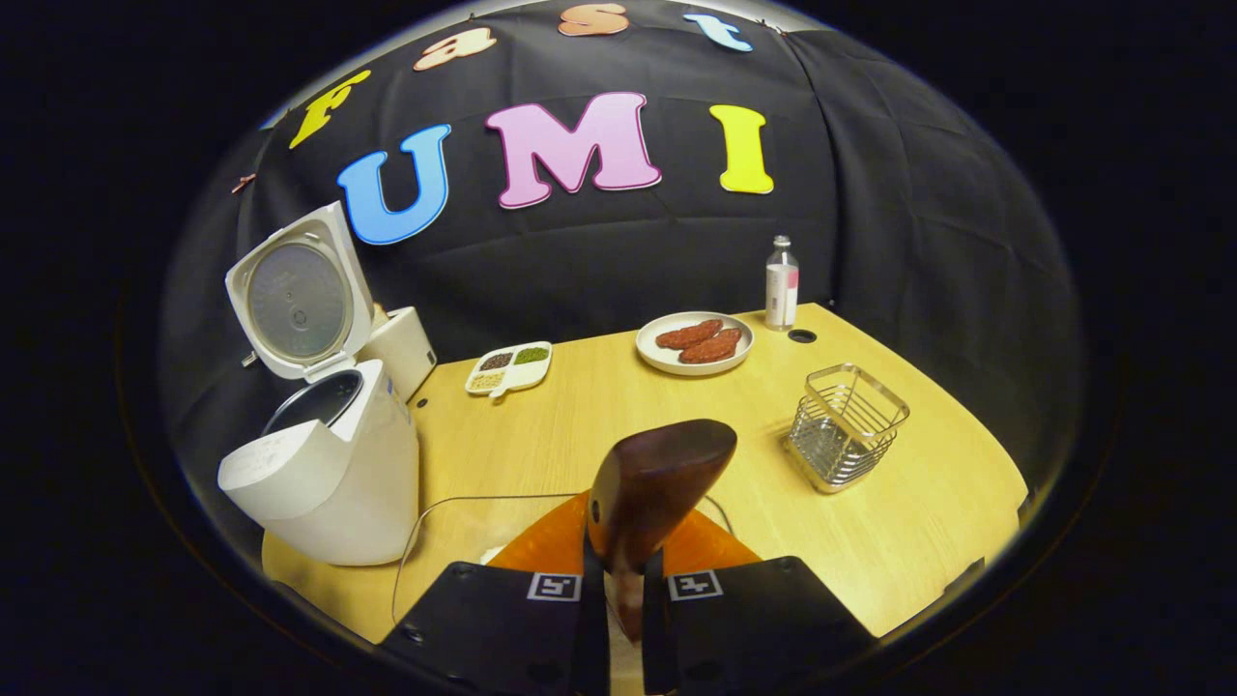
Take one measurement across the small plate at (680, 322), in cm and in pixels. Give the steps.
Actual size ≈ 21.2 cm
Edge pixels: (636, 343), (752, 343)
Apparent size = 752 - 636 = 116 px
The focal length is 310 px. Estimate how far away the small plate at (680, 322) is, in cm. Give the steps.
Depth = focal length * actual size / apparent size = 310 * 21.2 / 116 = 56.7 cm
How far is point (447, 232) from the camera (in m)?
0.555
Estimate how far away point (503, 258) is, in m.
0.618
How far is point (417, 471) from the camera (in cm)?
30.5
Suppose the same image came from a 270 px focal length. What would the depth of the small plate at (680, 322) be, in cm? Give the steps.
Depth = focal length * actual size / apparent size = 270 * 21.2 / 116 = 49.3 cm
